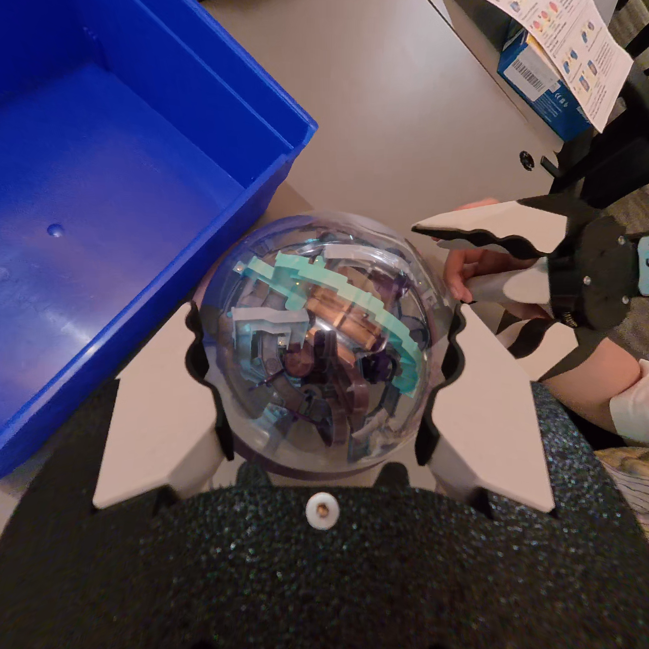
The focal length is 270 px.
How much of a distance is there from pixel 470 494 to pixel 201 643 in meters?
0.06

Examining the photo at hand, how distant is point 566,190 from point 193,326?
46.19 inches

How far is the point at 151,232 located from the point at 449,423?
253 mm

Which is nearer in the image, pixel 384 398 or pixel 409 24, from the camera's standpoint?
pixel 384 398

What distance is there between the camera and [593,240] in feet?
0.57

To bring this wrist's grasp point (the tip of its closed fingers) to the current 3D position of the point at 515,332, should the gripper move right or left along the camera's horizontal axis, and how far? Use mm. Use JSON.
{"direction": "right", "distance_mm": 143}

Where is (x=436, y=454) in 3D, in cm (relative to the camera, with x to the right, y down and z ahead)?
(2.8, 3.3, 6.8)

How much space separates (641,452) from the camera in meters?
0.32

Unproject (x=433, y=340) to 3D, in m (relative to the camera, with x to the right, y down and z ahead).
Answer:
(0.052, 0.008, 0.130)

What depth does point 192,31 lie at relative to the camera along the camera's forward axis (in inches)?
6.67

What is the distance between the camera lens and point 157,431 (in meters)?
0.07

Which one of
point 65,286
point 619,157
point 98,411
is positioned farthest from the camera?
point 619,157

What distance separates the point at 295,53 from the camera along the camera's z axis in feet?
1.01

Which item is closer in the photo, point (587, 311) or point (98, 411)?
point (98, 411)

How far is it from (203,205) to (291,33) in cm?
24.3

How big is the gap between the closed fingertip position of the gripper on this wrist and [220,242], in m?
0.09

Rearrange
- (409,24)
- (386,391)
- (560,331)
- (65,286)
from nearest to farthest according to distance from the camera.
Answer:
(386,391) → (560,331) → (65,286) → (409,24)

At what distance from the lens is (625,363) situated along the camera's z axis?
13.15 inches

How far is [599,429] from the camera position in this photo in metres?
0.43

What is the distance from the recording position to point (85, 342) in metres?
0.20

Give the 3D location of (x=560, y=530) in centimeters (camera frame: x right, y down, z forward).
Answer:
(4.4, 3.9, 5.1)

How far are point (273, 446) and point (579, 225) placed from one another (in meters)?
0.23

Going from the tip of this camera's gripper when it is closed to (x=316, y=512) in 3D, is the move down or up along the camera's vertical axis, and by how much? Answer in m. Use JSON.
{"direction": "down", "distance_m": 0.050}

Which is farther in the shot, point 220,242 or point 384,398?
point 220,242

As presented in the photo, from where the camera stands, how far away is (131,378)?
8.3 centimetres

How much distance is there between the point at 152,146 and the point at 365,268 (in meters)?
0.23

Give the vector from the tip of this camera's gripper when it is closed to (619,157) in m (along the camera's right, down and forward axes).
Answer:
(0.889, -0.489, 0.667)
